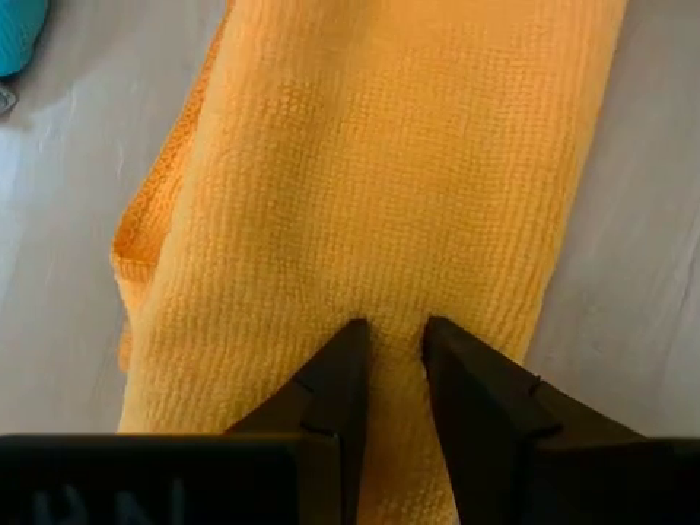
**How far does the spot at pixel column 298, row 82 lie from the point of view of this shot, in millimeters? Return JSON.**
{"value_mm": 112}

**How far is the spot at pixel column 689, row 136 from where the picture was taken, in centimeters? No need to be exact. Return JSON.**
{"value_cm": 10}

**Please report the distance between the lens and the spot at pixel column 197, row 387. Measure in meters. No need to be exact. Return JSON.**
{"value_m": 0.10}

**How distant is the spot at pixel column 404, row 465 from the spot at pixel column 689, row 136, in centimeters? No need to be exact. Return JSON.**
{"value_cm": 9}

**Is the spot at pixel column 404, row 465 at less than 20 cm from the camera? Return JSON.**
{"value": true}

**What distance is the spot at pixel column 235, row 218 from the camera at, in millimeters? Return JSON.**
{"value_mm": 106}

